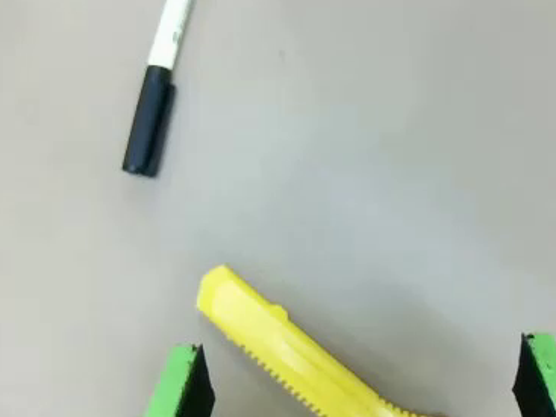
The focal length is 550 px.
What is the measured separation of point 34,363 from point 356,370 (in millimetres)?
154

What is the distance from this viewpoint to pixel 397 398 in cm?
24.4

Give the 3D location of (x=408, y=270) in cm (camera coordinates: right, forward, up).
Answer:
(6.0, 25.0, -2.9)

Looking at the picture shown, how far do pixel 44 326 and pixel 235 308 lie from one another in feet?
0.307

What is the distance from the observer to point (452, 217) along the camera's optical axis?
0.829 ft

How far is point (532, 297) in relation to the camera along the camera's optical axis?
249 mm

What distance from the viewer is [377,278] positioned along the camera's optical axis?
0.818ft

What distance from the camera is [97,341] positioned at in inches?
9.60

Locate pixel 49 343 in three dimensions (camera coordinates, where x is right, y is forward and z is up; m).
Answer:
(-0.109, 0.243, -0.063)

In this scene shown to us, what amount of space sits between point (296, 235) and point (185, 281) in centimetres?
5.4

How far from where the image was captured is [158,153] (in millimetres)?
253

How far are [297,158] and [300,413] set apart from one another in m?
0.117

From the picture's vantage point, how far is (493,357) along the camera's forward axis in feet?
0.807

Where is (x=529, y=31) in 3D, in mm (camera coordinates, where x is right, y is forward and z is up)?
(133, 264, 96)

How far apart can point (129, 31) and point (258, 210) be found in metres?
0.110

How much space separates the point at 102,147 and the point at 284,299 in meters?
0.111

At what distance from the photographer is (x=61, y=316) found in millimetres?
245

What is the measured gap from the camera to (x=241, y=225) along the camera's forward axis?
0.823ft
